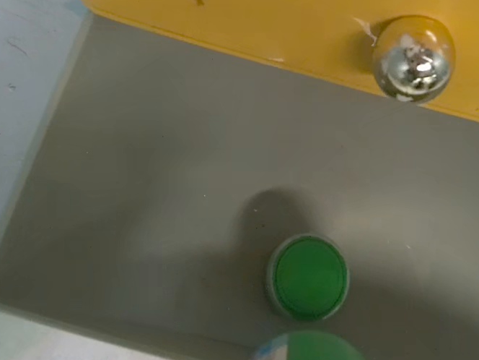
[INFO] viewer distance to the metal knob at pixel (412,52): 5 in.
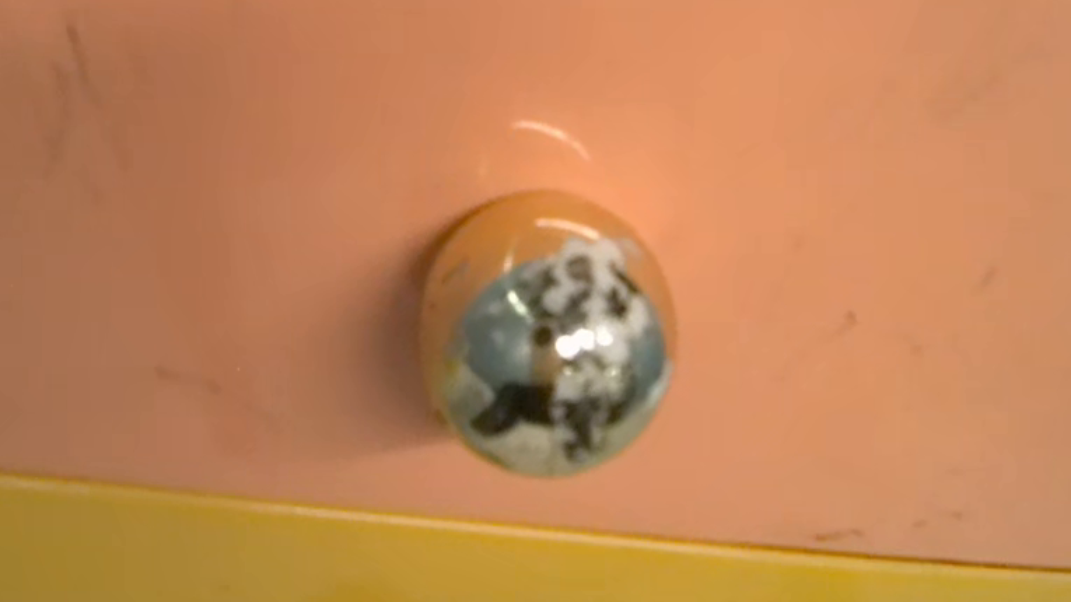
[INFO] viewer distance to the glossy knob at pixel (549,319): 3 in.
